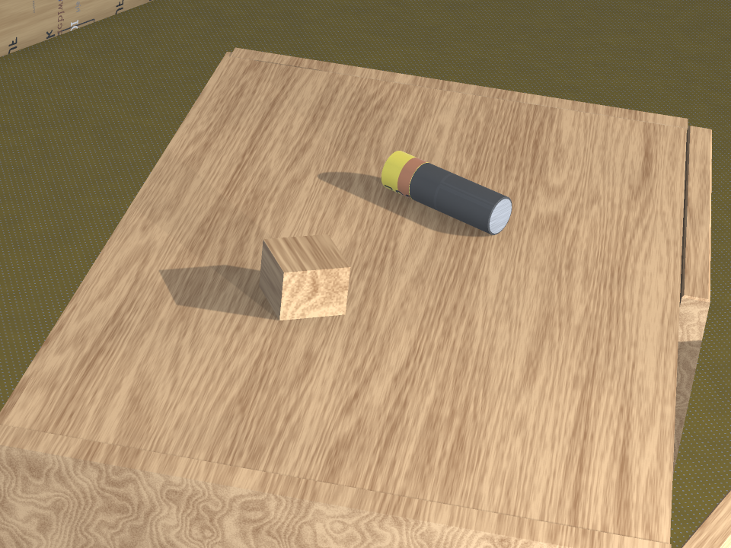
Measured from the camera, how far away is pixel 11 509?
30.91 inches

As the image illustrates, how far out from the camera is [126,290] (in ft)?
2.923

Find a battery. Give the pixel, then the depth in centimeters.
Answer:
(447, 192), 98.0 centimeters

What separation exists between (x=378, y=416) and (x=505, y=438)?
2.17 inches

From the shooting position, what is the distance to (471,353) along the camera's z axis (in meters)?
0.872

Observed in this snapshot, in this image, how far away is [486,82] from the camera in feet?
15.215

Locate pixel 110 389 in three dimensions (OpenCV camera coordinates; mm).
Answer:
(-109, 49, 816)

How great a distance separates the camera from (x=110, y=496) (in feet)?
2.539

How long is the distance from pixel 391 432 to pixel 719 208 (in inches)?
135.06

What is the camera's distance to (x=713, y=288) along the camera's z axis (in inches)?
150.54

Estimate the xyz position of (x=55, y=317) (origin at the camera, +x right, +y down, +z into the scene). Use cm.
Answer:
(-56.2, 7.9, 346.9)

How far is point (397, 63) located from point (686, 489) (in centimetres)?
179.6

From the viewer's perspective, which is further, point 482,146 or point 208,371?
point 482,146

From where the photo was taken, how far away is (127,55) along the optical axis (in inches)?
179.70

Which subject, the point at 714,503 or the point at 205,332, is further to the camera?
the point at 714,503

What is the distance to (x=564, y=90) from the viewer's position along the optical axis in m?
4.645

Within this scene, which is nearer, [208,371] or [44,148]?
[208,371]

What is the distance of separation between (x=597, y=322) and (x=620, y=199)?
0.138m
